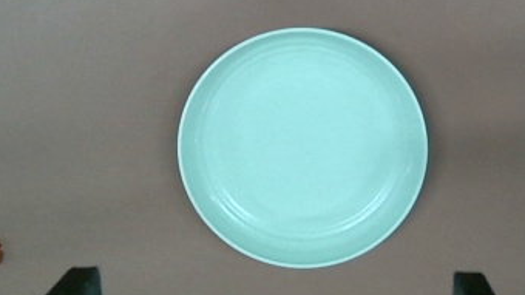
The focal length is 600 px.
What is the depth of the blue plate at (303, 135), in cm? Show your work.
True size: about 19.9 cm
Edge pixels: (178, 147), (426, 147)
Size in pixels = 426 - 178 = 248 px
Depth = focal length * true size / size in pixels = 600 * 19.9 / 248 = 48.1 cm
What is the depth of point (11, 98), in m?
0.502
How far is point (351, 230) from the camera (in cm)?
50.2
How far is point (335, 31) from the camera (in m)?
0.484
